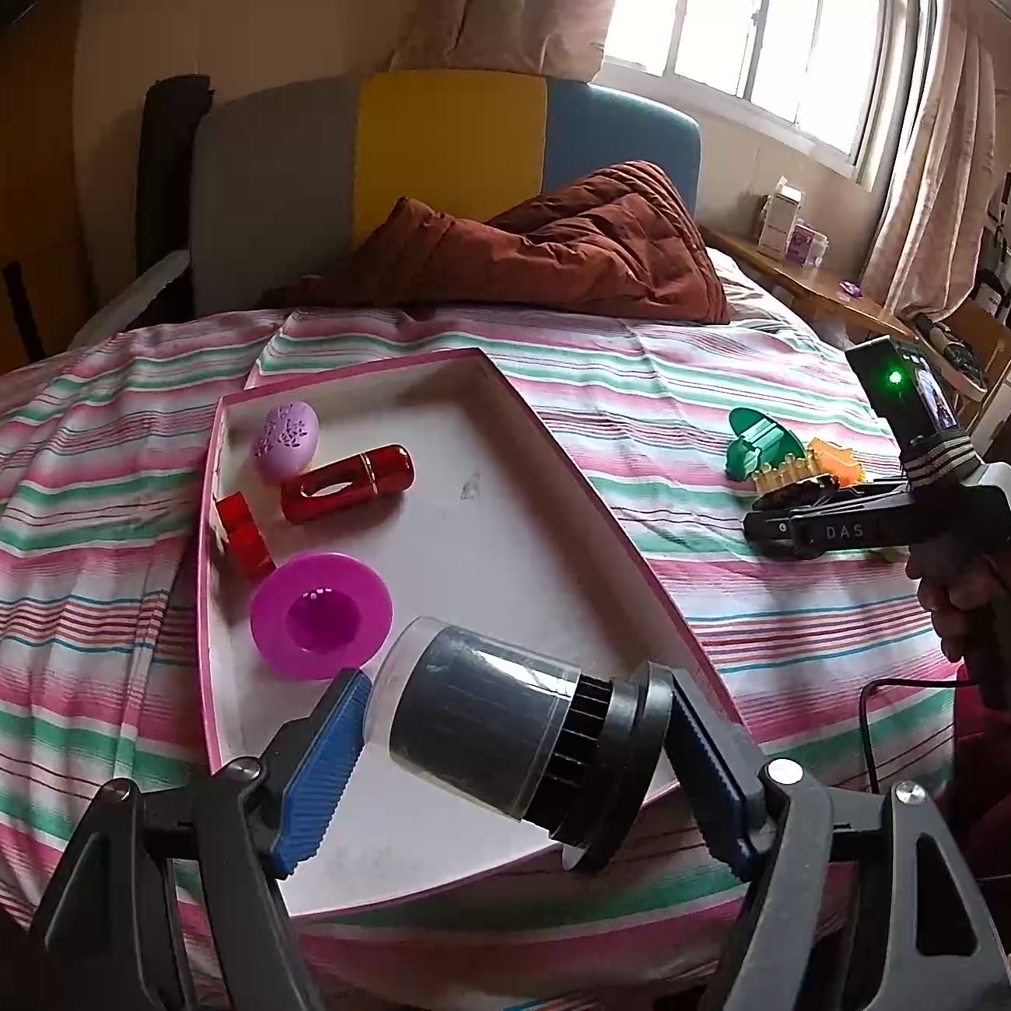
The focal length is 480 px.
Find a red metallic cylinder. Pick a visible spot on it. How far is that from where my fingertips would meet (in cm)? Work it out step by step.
Where the fingertips would meet: pixel (511, 668), depth ≈ 13.1 cm
Red metallic cylinder: pixel (348, 495), depth ≈ 22.8 cm
Ahead = object depth − fingertip depth = 22.8 − 13.1 = 9.7 cm
Right of the fingertips ≈ -8.1 cm
Down from the fingertips ≈ -5.9 cm
Straight-line distance = √(ahead² + right² + down²) = √(9.7² + (-8.1)² + (-5.9)²) = 13.9 cm
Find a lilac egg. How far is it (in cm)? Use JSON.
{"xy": [288, 442], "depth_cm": 23.1}
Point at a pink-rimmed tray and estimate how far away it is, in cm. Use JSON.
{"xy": [585, 498], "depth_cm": 23.0}
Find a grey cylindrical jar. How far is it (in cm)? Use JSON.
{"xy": [481, 724], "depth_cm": 9.3}
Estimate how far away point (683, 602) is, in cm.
23.0
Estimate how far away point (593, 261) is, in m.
0.422
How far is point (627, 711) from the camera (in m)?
0.092
